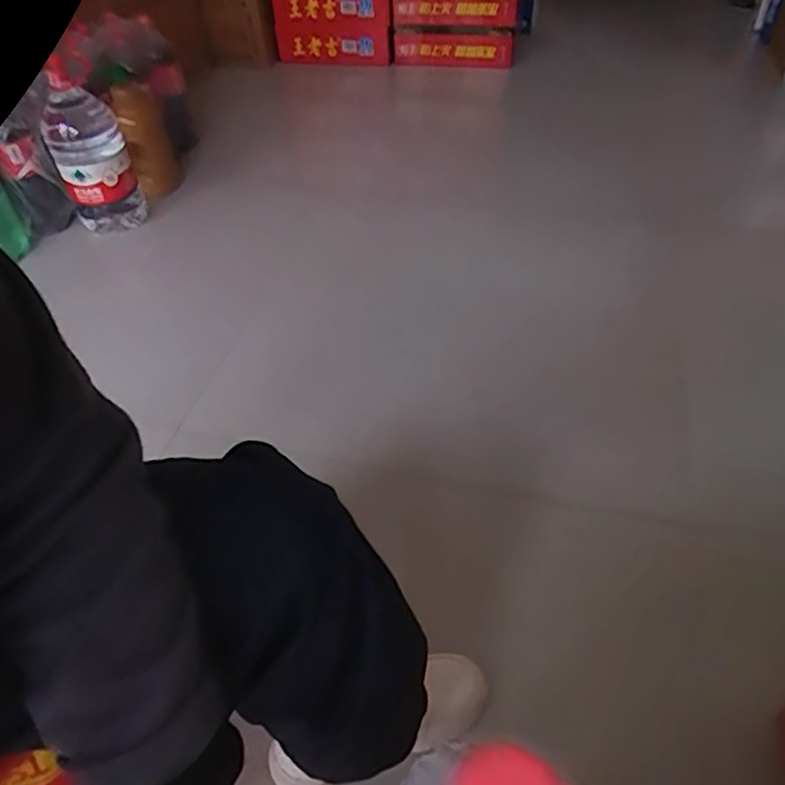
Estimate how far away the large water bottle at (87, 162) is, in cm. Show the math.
Edges: (58, 73), (119, 230)
Actual size ≈ 37.7 cm
Size in the image = √((119 - 58)² + (230 - 73)²) = 168 px
Focal length ≈ 630 px
Depth = focal length · actual size / size in the image = 630 · 37.7 / 168 = 141.4 cm
